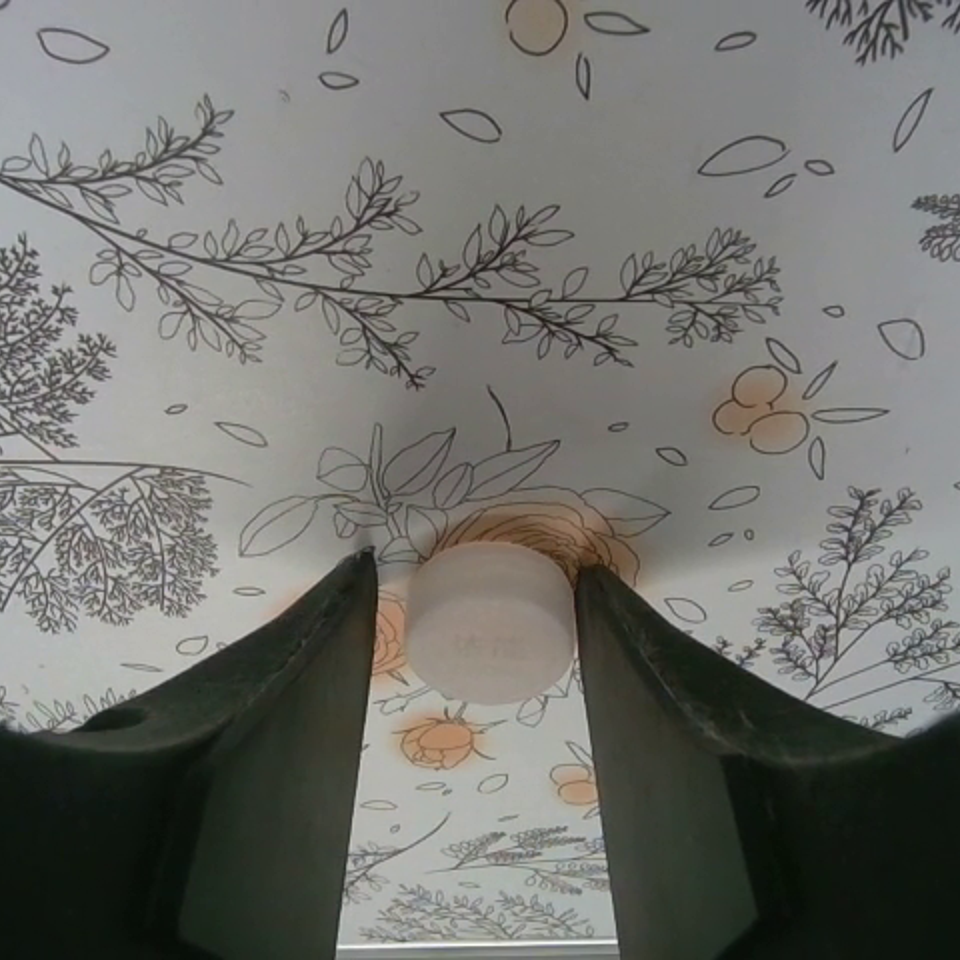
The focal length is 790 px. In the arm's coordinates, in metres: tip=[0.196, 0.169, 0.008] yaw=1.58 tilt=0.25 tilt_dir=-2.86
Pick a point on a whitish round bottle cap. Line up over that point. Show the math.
Whitish round bottle cap: pixel (491, 631)
Spot straight below the gripper: (474, 578)
Offset right in the picture ≈ 0.004 m
Offset up in the picture ≈ 0.001 m
Picture right, in the arm's axes = (cos(yaw), sin(yaw)) = (cos(1.58), sin(1.58)) = (-0.009, 1.000)
Picture up, in the arm's axes = (-sin(yaw), cos(yaw)) = (-1.000, -0.009)
Move = offset right · picture right + offset up · picture up = 0.004 · (-0.009, 1.000) + 0.001 · (-1.000, -0.009) = (-0.001, 0.004) m
Target = tip + move = (0.196, 0.169) + (-0.001, 0.004) = (0.195, 0.173) m
Distance to move = √((-0.001)² + 0.004²) = 0.004 m
Lined up already (within 0.02 m)? 0.004 < 0.02, so yes
